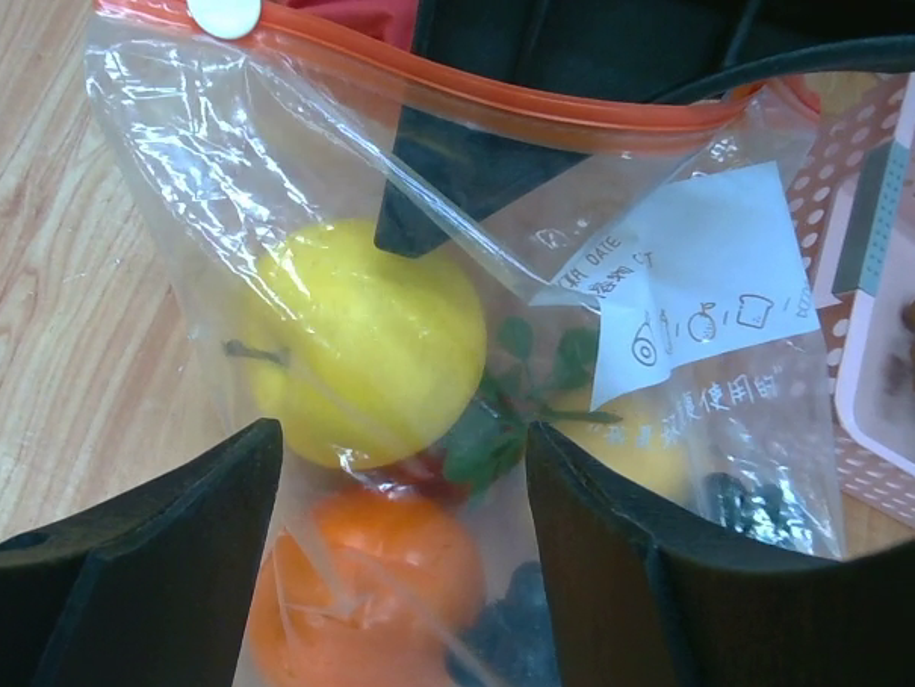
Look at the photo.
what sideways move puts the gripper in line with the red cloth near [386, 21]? Close to 11 mm to the left.
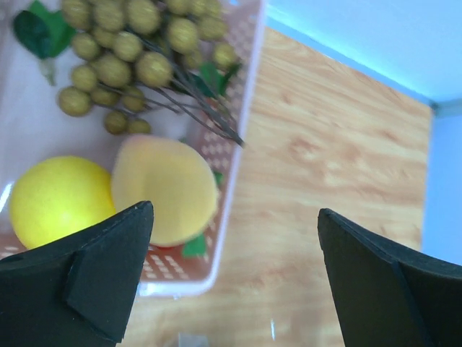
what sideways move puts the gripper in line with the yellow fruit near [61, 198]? Close to 121 mm to the left.
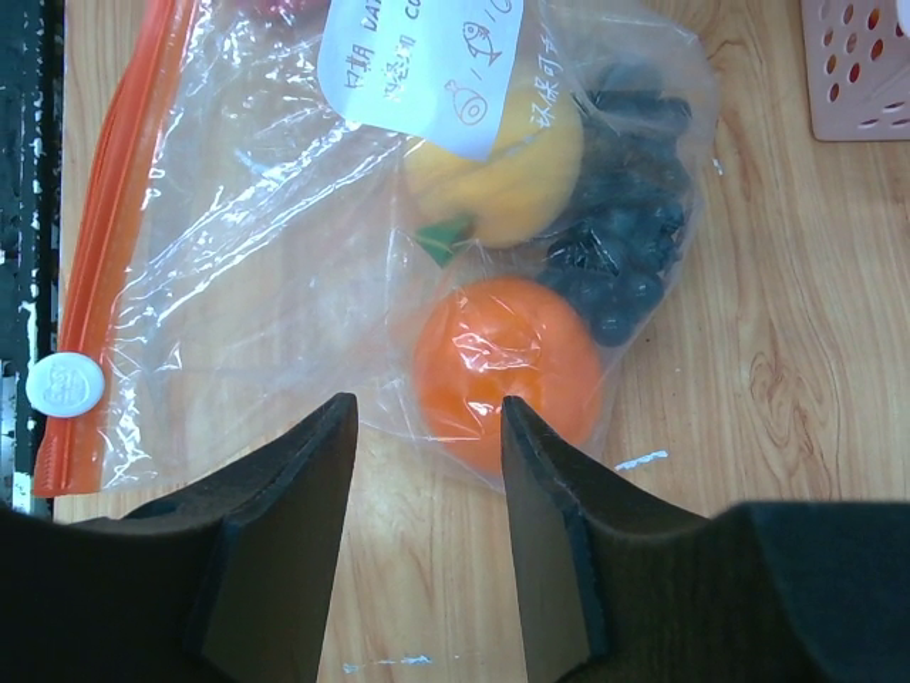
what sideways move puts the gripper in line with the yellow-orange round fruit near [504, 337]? Close to 27 mm to the right.
